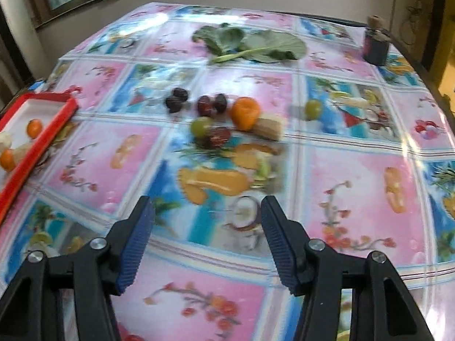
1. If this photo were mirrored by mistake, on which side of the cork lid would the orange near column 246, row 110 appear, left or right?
Right
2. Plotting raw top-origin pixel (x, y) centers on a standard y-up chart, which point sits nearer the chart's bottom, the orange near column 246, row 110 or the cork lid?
The cork lid
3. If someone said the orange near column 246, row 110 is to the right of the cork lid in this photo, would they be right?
No
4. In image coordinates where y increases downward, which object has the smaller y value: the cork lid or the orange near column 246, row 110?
The cork lid
